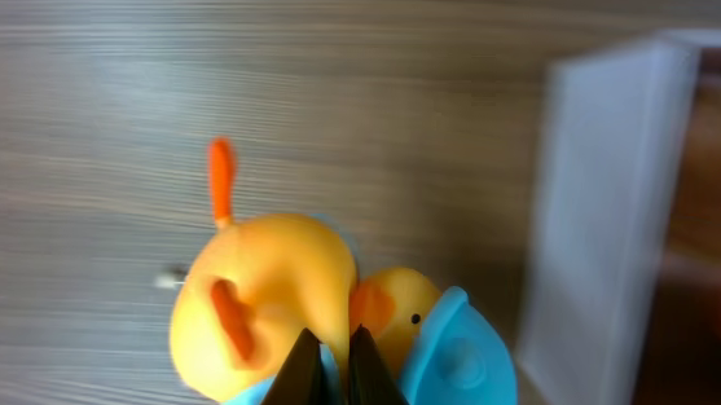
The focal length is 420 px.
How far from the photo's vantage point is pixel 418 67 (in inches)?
9.85

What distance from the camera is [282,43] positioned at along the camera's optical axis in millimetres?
246

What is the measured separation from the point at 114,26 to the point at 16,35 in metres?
0.06

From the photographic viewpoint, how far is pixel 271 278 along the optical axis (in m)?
0.10

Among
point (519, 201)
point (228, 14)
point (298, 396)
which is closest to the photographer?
point (298, 396)

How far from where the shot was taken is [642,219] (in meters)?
0.27

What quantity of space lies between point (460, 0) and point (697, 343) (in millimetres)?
268

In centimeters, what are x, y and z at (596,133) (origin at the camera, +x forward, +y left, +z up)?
(25.9, -14.2, 4.1)

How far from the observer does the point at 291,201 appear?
10.37 inches

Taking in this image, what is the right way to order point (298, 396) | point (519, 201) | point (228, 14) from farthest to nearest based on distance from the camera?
point (519, 201), point (228, 14), point (298, 396)

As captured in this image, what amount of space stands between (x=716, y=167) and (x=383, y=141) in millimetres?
202

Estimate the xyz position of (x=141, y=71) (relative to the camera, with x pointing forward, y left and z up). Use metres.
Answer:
(0.247, 0.133, 0.080)

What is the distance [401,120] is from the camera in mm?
256

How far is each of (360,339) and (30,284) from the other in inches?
11.45

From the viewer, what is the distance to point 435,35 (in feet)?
0.81

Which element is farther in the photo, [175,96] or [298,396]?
[175,96]

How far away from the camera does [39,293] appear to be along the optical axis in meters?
0.27

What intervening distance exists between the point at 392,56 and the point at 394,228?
0.10 meters

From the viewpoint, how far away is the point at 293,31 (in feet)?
0.81

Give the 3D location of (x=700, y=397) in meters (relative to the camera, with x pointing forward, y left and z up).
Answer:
(0.290, -0.227, -0.131)

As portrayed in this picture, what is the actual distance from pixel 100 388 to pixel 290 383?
11.62 inches

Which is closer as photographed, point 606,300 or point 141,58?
point 141,58

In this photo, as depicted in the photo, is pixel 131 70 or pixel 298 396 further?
pixel 131 70
